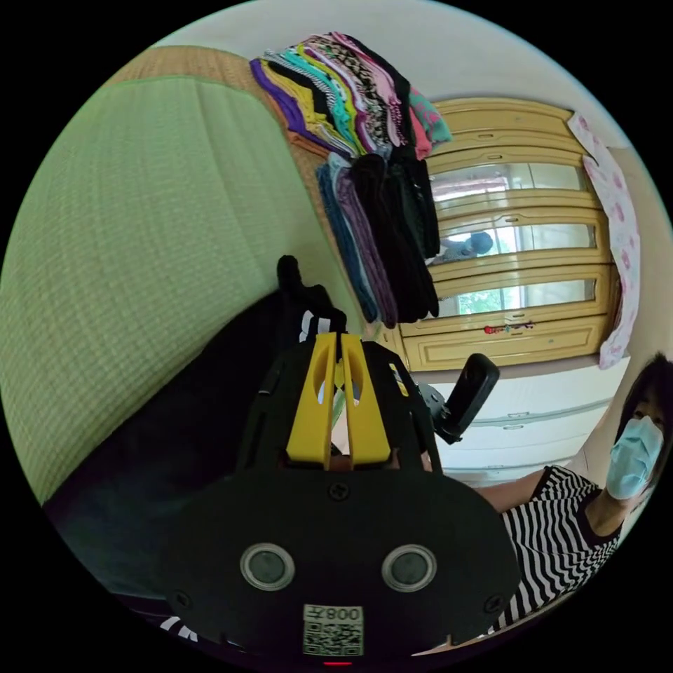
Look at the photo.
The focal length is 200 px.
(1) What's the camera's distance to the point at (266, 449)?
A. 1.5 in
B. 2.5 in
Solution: B.
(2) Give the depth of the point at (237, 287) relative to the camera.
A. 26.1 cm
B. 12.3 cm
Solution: A.
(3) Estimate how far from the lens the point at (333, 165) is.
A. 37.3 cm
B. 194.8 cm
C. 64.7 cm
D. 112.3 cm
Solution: A.
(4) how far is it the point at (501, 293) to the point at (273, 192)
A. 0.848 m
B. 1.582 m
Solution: B.
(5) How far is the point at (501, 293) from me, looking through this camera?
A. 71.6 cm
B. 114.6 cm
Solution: B.
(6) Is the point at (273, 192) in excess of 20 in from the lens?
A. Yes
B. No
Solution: B.
